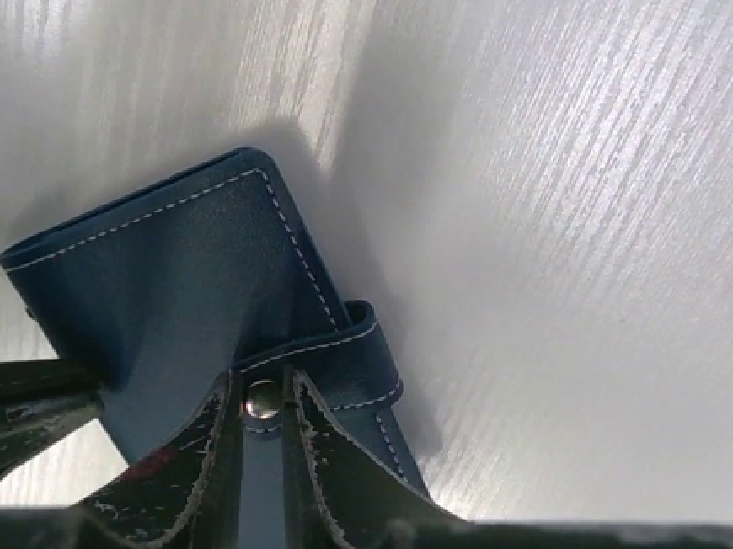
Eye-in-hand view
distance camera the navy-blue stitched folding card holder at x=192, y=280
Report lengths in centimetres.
The distance between the lens and the navy-blue stitched folding card holder is 14.8 centimetres.
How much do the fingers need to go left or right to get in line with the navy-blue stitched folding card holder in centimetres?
The lateral offset of the navy-blue stitched folding card holder from the gripper fingertips is 1.6 centimetres left.
